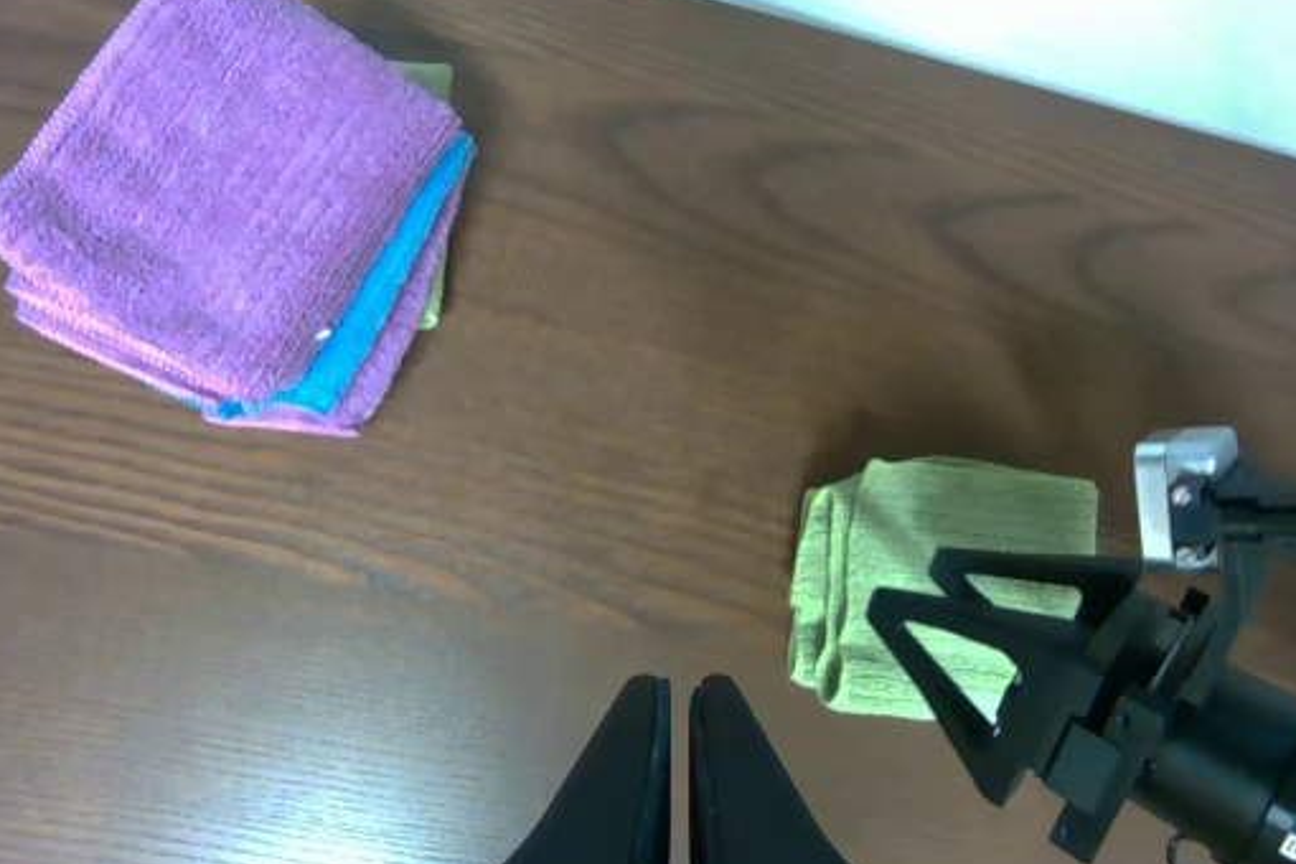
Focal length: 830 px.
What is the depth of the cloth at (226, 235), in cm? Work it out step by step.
Actual size ≈ 15.1 cm
Edges: (130, 373), (361, 45)
Size in the image = sqrt((361 - 130)^2 + (373 - 45)^2) = 401 px
Distance from the camera = focal length * actual size / size in the image = 830 * 15.1 / 401 = 31.3 cm
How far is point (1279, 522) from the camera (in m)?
0.260
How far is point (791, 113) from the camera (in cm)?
46.8
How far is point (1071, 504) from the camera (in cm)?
40.4
